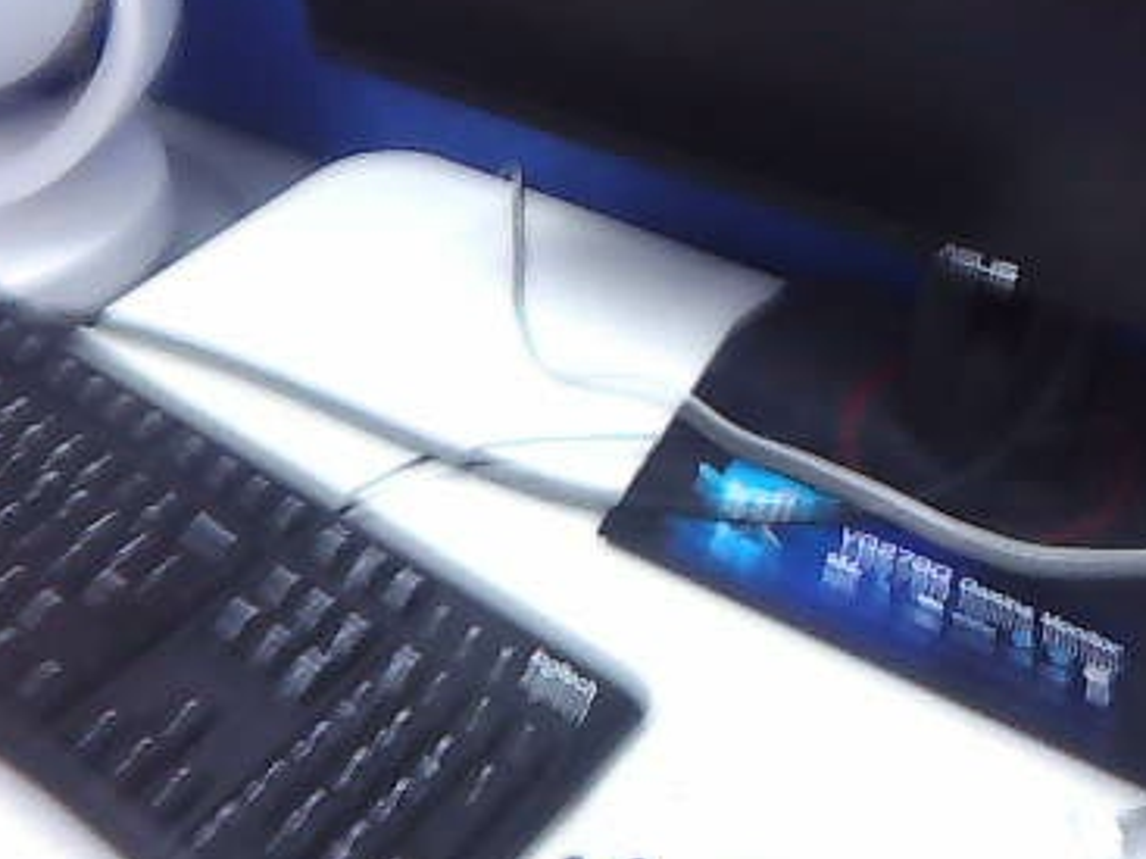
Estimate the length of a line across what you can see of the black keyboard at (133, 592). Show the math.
Actual span ≈ 14.6 cm
Edge pixels: (3, 755), (244, 456)
Apparent span = √((244 - 3)² + (755 - 456)²) = 384 px
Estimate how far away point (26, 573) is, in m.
0.532
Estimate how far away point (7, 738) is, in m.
0.476
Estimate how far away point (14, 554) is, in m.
0.539
